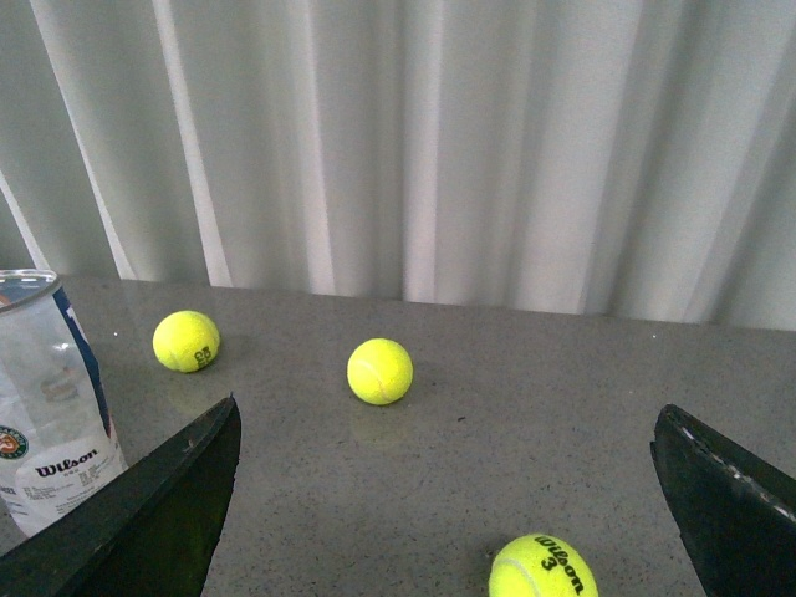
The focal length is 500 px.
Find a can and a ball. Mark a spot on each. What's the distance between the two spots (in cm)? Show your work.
Can: at (49, 399), depth ≈ 28.9 cm
Ball: at (545, 569), depth ≈ 30.0 cm
Offset in the image plane ≈ 31.4 cm
Depth offset = 30.0 - 28.9 = 1.1 cm
Straight-line distance = √(offset in the image plane² + depth offset²) = √(31.4² + 1.1²) = 31.4 cm
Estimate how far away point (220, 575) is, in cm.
36.3
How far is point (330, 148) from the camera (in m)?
0.616
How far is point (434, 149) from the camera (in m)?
0.598
